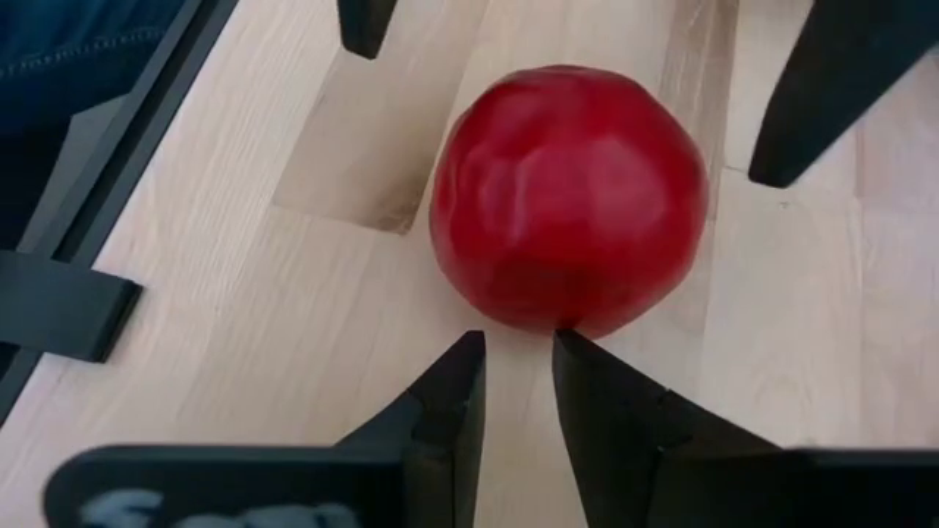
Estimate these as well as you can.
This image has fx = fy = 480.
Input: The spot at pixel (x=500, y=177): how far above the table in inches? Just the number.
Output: 2.1
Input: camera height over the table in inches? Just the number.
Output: 5.4
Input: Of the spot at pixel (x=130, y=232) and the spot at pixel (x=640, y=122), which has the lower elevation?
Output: spot at pixel (x=130, y=232)
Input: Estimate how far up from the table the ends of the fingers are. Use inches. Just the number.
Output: 1.1
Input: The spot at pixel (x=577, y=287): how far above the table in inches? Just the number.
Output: 1.8
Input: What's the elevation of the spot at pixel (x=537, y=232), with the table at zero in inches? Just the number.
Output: 2.1
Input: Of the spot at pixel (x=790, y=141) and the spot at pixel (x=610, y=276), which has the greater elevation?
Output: spot at pixel (x=790, y=141)
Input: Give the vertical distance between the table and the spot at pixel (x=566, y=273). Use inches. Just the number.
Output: 1.9
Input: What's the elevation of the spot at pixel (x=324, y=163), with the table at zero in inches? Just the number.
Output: 0.0
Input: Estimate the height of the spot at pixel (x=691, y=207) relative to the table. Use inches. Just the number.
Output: 1.9
